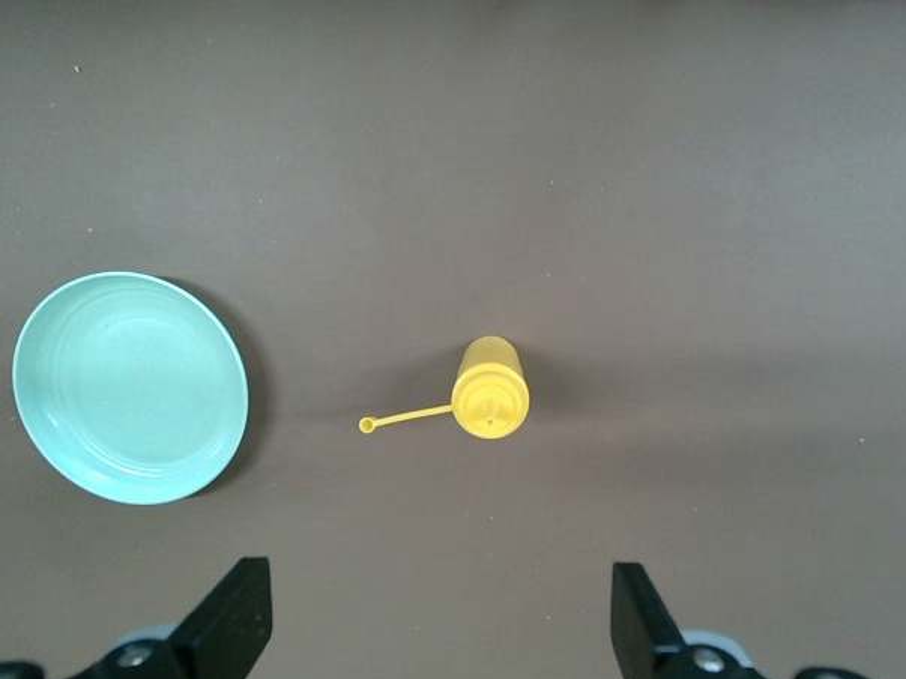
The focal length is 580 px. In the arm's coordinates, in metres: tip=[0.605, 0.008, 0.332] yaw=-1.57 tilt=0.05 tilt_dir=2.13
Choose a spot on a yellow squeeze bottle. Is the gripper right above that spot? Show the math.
Yellow squeeze bottle: pixel (489, 406)
Spot straight below the gripper: (475, 420)
Offset right in the image ≈ 0.008 m
Offset up in the image ≈ 0.008 m
Image right, in the arm's axes = (cos(yaw), sin(yaw)) = (cos(-1.57), sin(-1.57)) = (0.001, -1.000)
Image up, in the arm's axes = (-sin(yaw), cos(yaw)) = (1.000, 0.001)
Move = offset right · image right + offset up · image up = 0.008 · (0.001, -1.000) + 0.008 · (1.000, 0.001) = (0.008, -0.008) m
New position = tip + move = (0.605, 0.008) + (0.008, -0.008) = (0.613, 0.000) m
Length of the move = √(0.008² + (-0.008)²) = 0.011 m
Lined up (within 0.02 m)? 0.011 < 0.02, so yes
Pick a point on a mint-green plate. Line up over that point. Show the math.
Mint-green plate: pixel (131, 382)
Spot straight below the gripper: (475, 420)
Offset right in the image ≈ -0.306 m
Offset up in the image ≈ -0.002 m
Image right, in the arm's axes = (cos(yaw), sin(yaw)) = (cos(-1.57), sin(-1.57)) = (0.001, -1.000)
Image up, in the arm's axes = (-sin(yaw), cos(yaw)) = (1.000, 0.001)
Move = offset right · image right + offset up · image up = -0.306 · (0.001, -1.000) + (-0.002) · (1.000, 0.001) = (-0.002, 0.306) m
New position = tip + move = (0.605, 0.008) + (-0.002, 0.306) = (0.603, 0.314) m
Length of the move = √((-0.002)² + 0.306²) = 0.306 m
Lined up already (within 0.02 m)? 0.306 ≥ 0.02, so no
